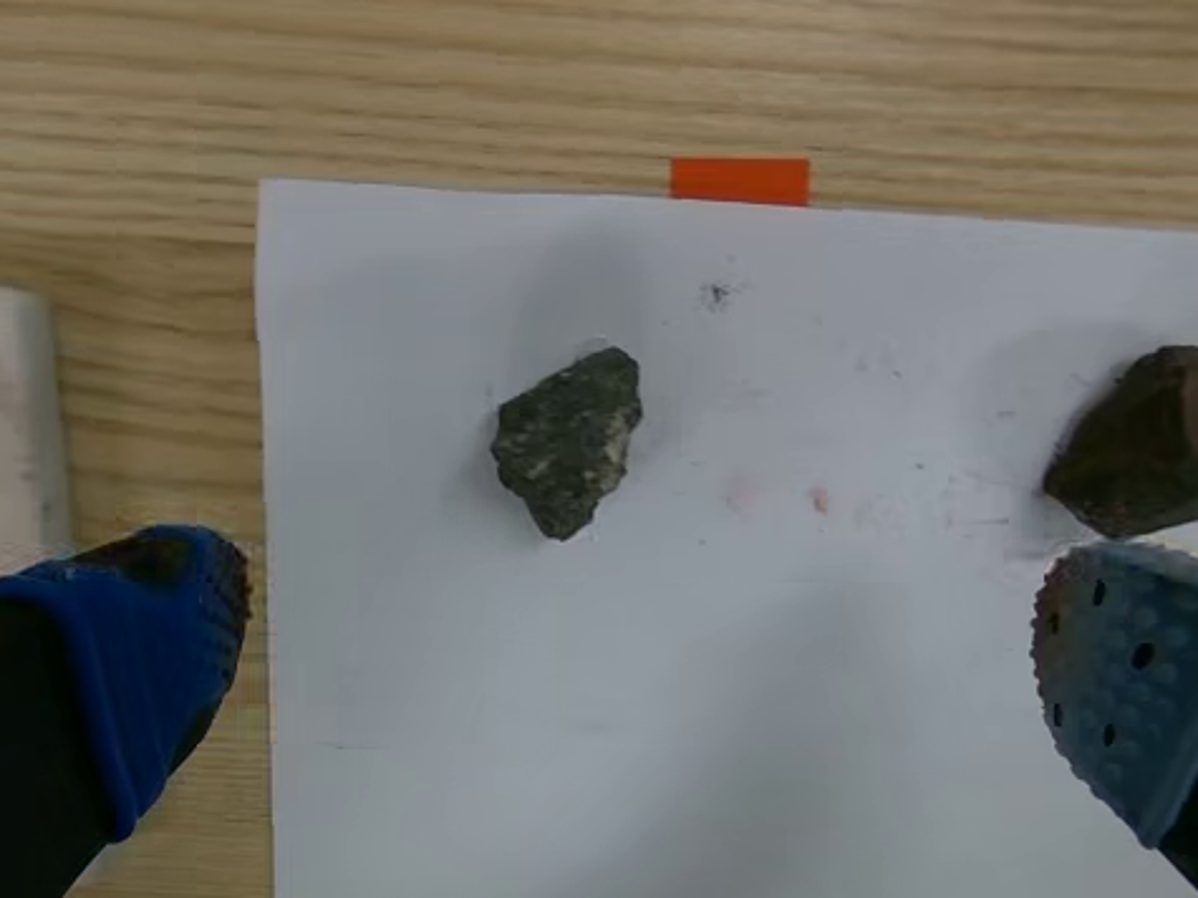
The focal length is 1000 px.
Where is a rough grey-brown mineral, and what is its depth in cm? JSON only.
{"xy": [561, 440], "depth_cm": 13.8}
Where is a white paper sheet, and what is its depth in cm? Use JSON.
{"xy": [689, 833], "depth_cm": 18.1}
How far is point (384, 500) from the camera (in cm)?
16.1
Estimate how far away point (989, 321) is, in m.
0.15
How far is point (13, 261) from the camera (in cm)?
15.0
